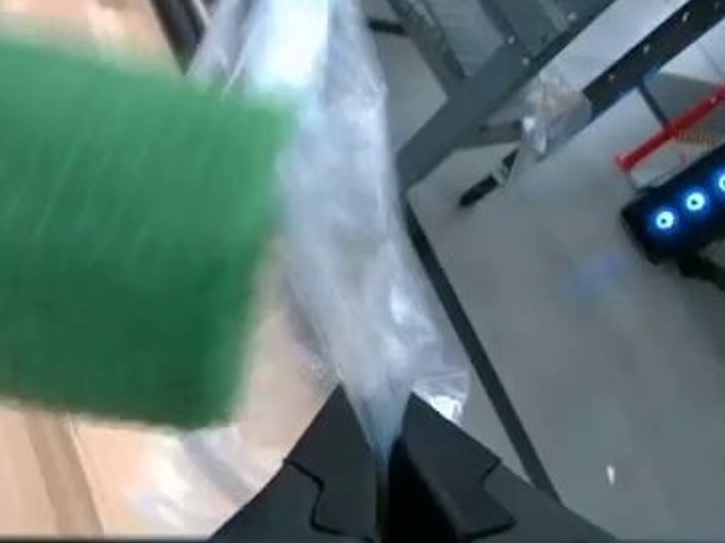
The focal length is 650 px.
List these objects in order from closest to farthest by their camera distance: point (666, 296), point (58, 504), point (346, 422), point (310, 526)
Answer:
point (310, 526)
point (346, 422)
point (58, 504)
point (666, 296)

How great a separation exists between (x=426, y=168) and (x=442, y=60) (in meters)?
0.223

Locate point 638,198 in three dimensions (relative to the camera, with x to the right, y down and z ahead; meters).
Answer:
(1.069, -0.281, 2.638)

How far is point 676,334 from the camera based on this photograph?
93.34 inches

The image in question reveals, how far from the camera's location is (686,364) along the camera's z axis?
230.0 centimetres

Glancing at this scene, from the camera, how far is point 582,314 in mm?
2090

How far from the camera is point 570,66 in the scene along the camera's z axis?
1708 mm

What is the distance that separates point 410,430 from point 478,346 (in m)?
1.688

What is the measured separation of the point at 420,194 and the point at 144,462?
1.683m

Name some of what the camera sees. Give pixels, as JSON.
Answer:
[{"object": "clear plastic wrapper", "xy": [332, 208]}]

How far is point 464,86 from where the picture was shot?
1.336 metres

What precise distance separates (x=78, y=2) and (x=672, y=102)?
3.276 m

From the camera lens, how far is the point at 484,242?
199.2 cm

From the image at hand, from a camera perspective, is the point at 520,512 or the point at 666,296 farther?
the point at 666,296

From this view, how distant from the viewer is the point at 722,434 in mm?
2198

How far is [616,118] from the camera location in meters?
3.093

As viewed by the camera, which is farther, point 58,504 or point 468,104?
point 468,104

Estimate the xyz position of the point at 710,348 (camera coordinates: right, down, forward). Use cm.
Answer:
(126.7, 28.5, 246.3)
